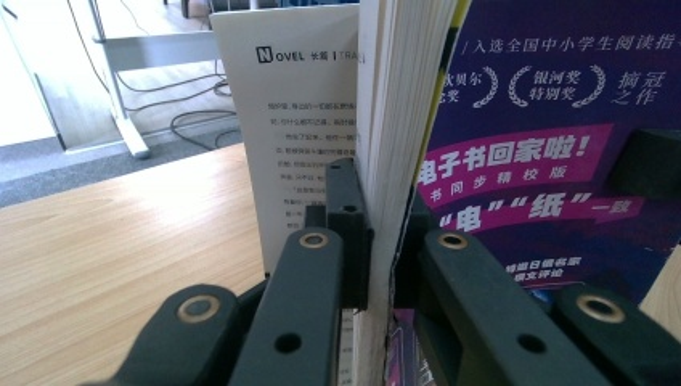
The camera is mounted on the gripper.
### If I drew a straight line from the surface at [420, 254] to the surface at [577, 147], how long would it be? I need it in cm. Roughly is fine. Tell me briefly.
Around 10 centimeters, point to point.

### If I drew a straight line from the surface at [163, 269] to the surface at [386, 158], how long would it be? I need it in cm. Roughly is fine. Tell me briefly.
Around 30 centimeters, point to point.

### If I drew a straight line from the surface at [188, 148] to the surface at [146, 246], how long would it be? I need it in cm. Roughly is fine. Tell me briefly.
Around 139 centimeters, point to point.

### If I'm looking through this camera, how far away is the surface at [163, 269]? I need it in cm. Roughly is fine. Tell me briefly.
The surface at [163, 269] sits about 31 centimeters away.

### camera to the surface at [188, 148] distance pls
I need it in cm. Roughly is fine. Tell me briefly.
Roughly 160 centimeters from the viewpoint.

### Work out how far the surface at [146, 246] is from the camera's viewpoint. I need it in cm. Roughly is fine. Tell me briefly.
The depth is 33 centimeters.

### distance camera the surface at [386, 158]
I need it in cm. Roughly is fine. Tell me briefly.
That's 7 centimeters.

